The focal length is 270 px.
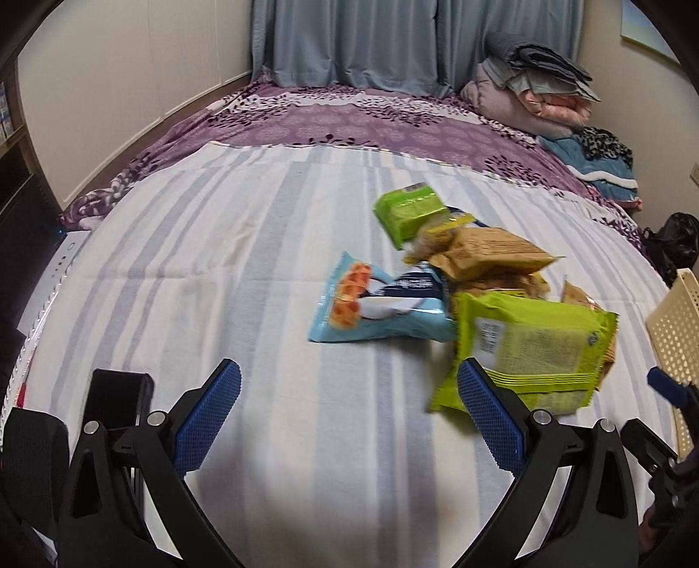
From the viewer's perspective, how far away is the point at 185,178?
37.4cm

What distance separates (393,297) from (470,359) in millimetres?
84

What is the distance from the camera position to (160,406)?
0.15 metres

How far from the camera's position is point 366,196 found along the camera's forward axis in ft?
1.11

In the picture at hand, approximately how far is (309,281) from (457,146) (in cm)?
72.5

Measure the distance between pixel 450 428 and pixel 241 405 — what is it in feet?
0.48

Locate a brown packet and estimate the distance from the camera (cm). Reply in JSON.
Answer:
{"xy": [494, 254], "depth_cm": 18.1}

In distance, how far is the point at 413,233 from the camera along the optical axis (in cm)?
26.4

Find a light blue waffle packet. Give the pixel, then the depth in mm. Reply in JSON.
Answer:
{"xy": [380, 302], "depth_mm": 180}

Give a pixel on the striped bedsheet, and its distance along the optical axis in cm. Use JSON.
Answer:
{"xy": [219, 262], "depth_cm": 24.1}

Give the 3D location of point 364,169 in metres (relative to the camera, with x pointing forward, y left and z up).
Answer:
(0.401, -0.028, 0.187)

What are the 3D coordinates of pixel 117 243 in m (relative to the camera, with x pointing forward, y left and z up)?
(0.260, 0.308, 0.058)

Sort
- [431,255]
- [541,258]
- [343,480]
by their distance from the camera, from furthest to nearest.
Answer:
[431,255] → [541,258] → [343,480]

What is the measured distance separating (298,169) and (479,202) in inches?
10.98

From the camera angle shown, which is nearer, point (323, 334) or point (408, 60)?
point (323, 334)

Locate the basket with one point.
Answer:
(675, 332)

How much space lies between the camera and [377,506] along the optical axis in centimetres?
12.4

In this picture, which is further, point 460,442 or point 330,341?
point 330,341

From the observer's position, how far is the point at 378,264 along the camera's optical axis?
25.0 centimetres

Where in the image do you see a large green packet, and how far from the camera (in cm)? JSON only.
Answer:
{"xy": [538, 345], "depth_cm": 12.8}

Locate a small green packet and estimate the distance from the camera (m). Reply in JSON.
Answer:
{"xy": [409, 210], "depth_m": 0.260}

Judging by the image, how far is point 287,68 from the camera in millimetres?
995

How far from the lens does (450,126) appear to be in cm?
81.4
